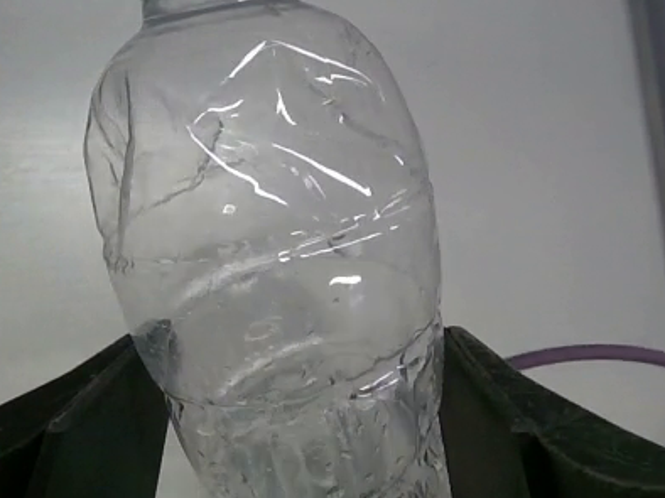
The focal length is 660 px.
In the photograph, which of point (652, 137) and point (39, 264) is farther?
point (652, 137)

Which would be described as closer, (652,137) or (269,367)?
(269,367)

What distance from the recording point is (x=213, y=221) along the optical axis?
4.62 inches

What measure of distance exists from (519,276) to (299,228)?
418 mm

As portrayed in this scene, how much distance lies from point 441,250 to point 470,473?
0.368 m

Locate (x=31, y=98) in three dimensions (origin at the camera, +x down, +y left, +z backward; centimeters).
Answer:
(-8.1, 16.2, -35.5)

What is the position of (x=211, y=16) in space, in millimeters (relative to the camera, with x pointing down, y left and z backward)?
(-41, 21, -117)

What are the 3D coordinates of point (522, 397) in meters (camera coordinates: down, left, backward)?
(0.022, -0.029, -0.099)

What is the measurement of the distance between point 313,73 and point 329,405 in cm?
6.3

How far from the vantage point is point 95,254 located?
0.361 meters

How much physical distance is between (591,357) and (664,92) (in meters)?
0.278

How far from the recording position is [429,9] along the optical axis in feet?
1.635

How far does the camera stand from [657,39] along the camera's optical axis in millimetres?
639

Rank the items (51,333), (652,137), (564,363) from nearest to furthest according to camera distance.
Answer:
(51,333)
(564,363)
(652,137)

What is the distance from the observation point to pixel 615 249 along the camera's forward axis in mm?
569

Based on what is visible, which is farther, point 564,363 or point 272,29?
point 564,363

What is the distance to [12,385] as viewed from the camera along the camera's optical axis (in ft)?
1.097

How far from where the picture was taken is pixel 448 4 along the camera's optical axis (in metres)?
0.508

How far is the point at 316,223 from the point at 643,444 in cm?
6.4

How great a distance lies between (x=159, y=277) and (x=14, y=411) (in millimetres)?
35

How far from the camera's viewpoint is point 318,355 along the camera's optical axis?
12.4 centimetres

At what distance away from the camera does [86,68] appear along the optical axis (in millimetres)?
371

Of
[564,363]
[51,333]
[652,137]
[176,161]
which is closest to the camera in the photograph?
[176,161]
